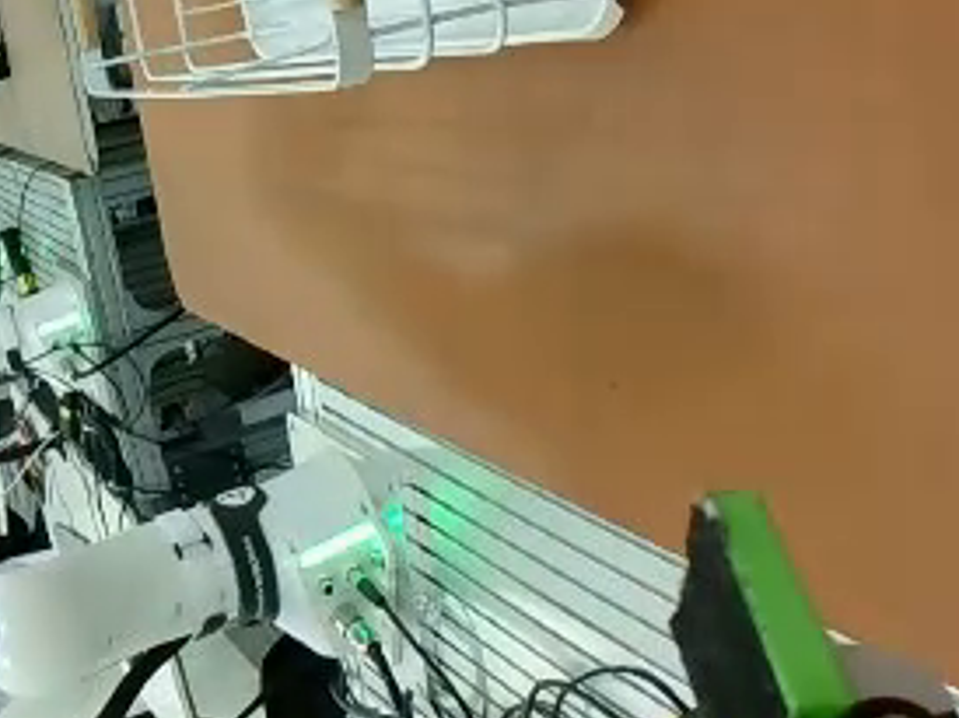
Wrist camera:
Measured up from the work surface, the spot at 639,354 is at 0.0 cm.
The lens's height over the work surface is 35.4 cm.
